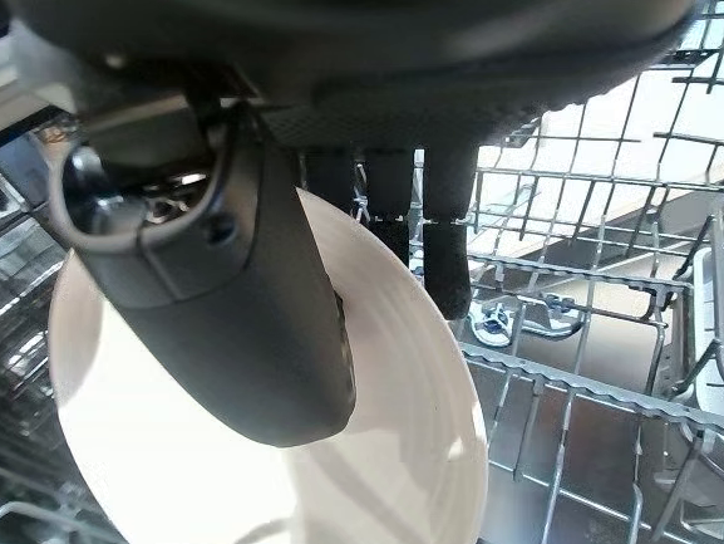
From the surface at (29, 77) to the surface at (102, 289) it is 27mm.
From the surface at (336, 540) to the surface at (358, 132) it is 155mm.
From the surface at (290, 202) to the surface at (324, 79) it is 19mm.
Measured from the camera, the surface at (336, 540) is 148mm away.
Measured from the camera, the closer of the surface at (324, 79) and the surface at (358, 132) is the surface at (324, 79).
